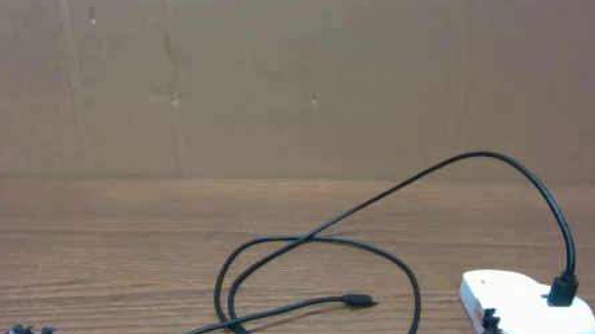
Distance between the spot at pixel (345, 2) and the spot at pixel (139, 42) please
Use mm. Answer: Roughly 274 mm
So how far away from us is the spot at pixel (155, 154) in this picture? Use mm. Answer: Roughly 630 mm
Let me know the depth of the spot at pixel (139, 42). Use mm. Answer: Roughly 575 mm
